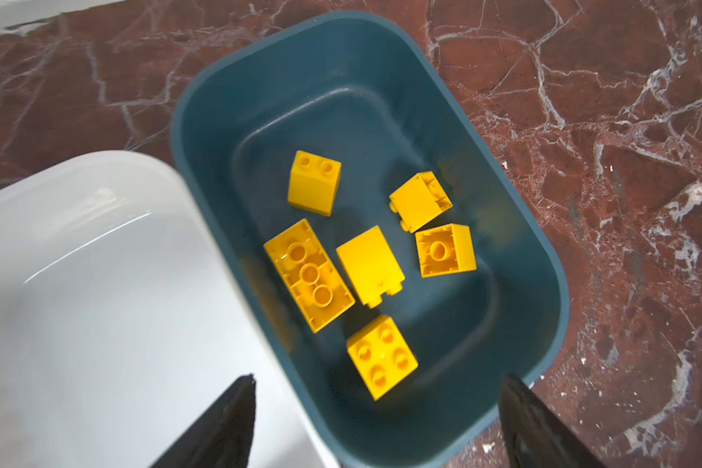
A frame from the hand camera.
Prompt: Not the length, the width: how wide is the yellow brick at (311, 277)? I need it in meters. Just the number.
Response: 0.032

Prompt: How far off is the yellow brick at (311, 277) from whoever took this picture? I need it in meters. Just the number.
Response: 0.212

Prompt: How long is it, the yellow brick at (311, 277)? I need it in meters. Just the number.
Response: 0.064

